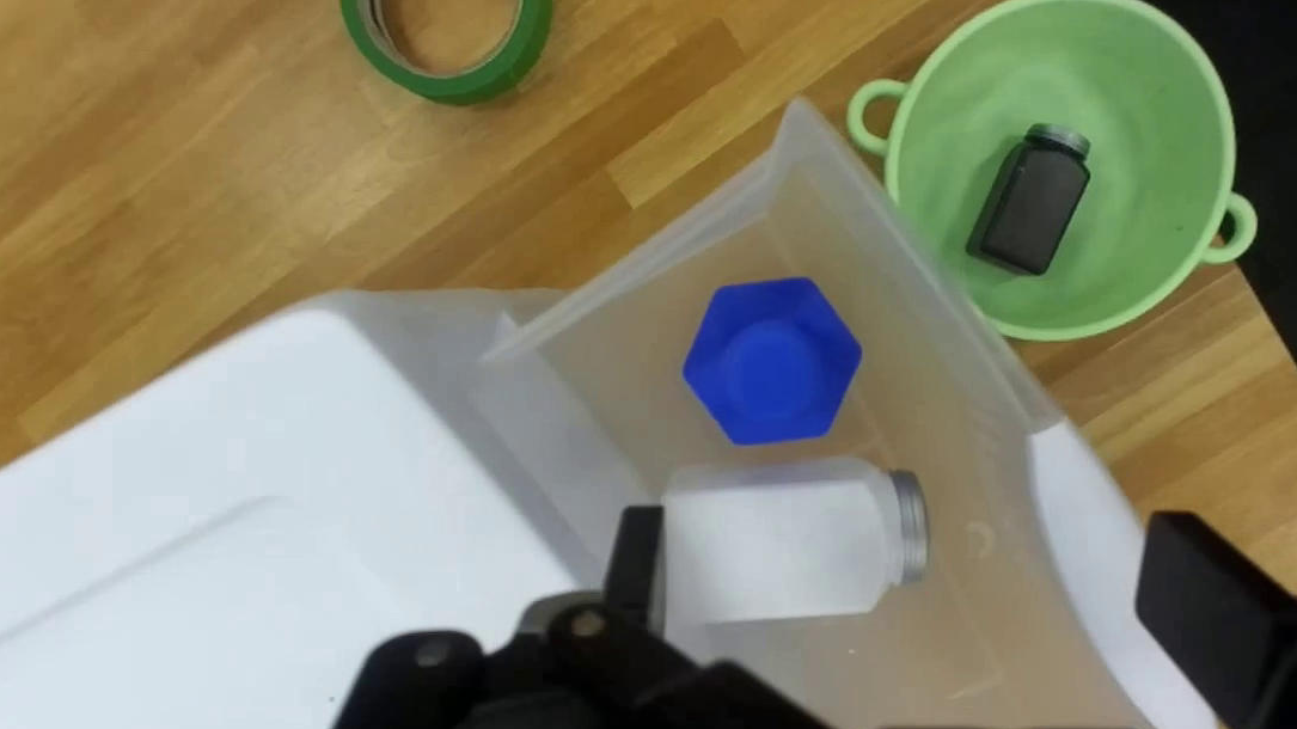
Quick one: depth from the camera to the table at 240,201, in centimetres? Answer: The camera is 47.5 centimetres from the table at 240,201.
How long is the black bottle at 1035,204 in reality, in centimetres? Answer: My estimate is 7.0 centimetres.
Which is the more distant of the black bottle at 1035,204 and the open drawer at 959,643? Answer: The black bottle lies farther out.
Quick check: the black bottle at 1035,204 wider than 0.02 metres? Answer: Yes
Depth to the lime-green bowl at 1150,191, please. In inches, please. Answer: 17.6 inches, roughly.
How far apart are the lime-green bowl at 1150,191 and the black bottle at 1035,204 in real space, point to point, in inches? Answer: It's about 2.9 inches.
